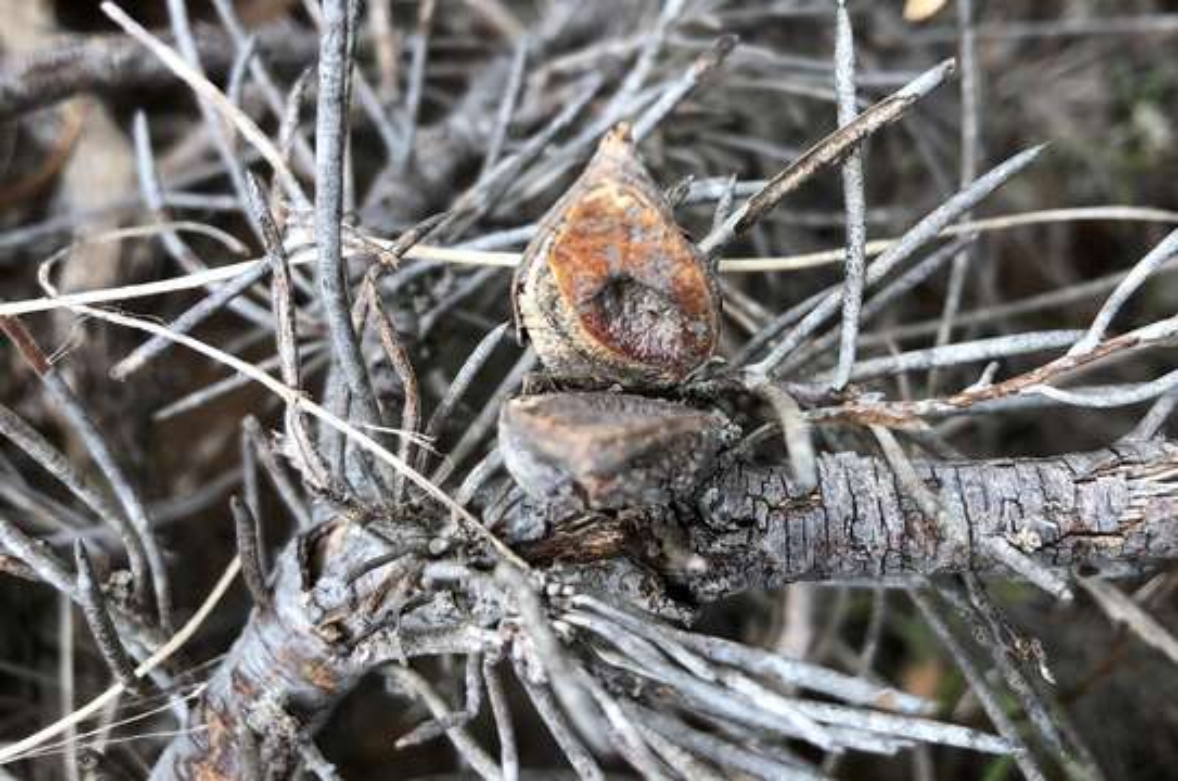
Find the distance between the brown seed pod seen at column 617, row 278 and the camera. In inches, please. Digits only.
5.5
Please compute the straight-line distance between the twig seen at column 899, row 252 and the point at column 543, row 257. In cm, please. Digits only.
3.8
